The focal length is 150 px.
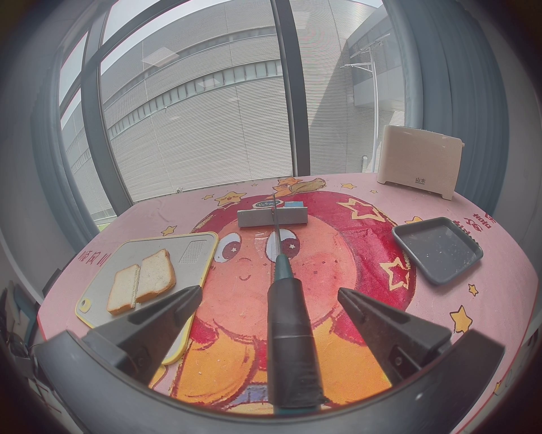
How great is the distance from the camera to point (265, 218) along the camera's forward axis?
0.793 feet

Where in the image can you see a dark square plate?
(438, 248)

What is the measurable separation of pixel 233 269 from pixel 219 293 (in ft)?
0.117

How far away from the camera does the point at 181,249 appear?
0.698 feet

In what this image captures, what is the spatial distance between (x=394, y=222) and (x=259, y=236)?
23.0 centimetres

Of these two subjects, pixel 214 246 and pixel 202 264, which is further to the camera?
pixel 214 246

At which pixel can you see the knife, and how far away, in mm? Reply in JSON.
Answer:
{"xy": [288, 339], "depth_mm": 57}

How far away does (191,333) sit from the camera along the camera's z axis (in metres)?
0.109

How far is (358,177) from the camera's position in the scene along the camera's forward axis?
40.0cm

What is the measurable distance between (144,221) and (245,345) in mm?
412

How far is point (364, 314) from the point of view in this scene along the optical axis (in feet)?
0.215

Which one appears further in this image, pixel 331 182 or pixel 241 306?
pixel 331 182

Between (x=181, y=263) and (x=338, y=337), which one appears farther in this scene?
(x=181, y=263)

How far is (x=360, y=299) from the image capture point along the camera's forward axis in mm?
74

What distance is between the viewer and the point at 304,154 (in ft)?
2.113

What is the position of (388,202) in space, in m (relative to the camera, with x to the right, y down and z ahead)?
(0.250, -0.033, 0.262)

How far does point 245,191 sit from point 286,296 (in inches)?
13.57

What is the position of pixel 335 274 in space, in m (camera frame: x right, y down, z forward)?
(0.072, 0.063, 0.151)

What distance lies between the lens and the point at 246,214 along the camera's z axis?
0.243 metres
